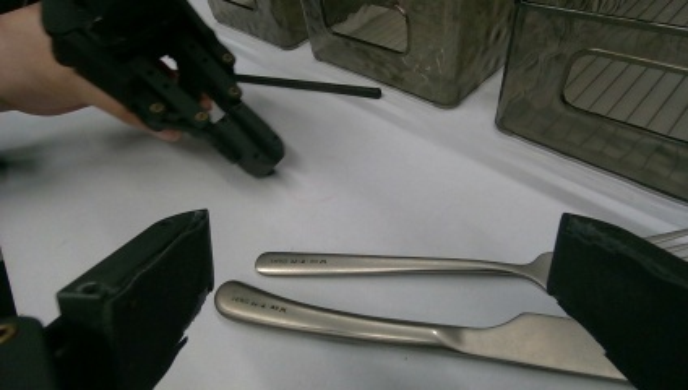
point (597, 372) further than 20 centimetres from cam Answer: No
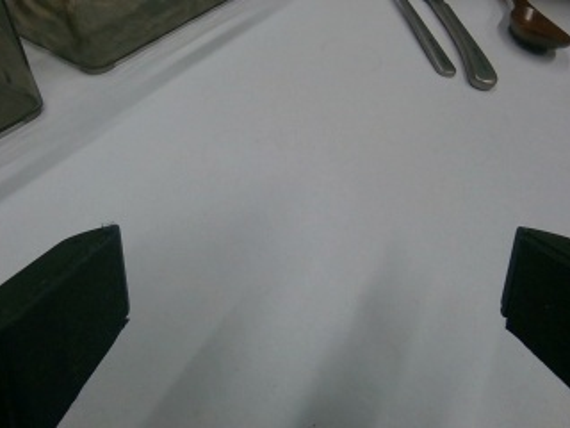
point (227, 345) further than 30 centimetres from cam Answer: No
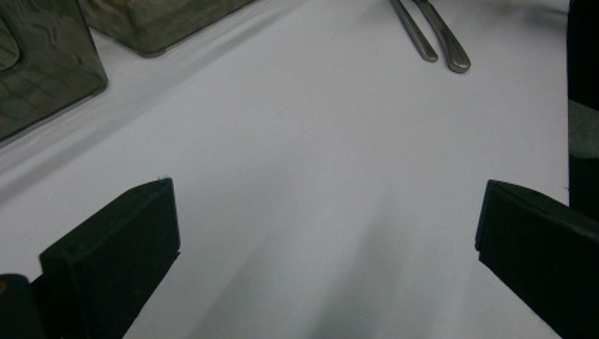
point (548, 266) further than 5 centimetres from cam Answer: Yes
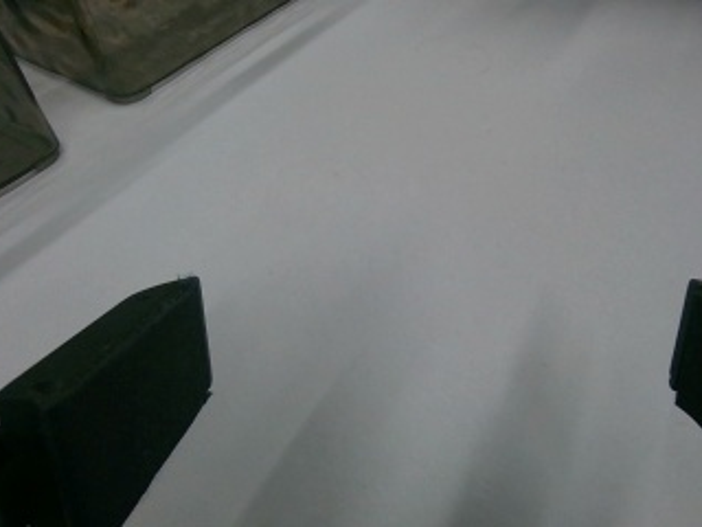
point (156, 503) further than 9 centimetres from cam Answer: Yes
